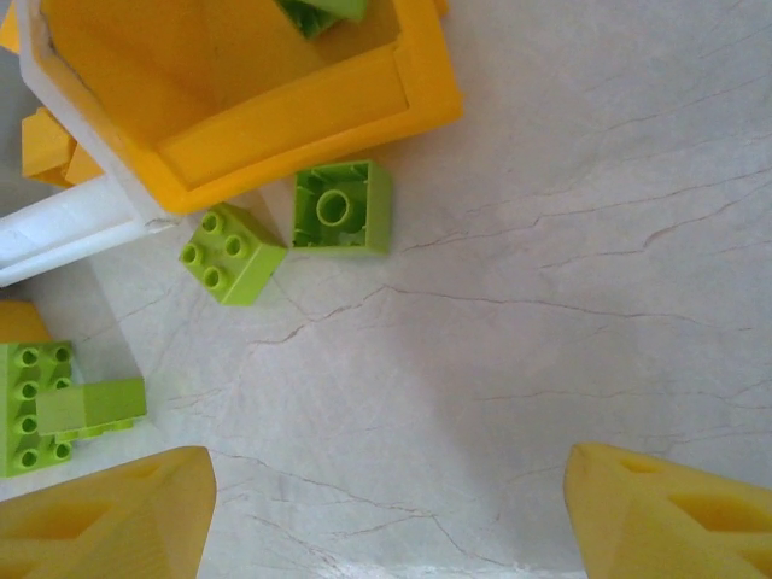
Moving the studded green brick located at 233,252 the greatest distance sideways to touch a side border, which border, left or right, would it touch? Format: JSON
Answer: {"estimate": "right"}
If this photo were printed across a two-page spread, which page would the white bin located at 60,232 be on, left or right? Format: JSON
Answer: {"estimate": "left"}
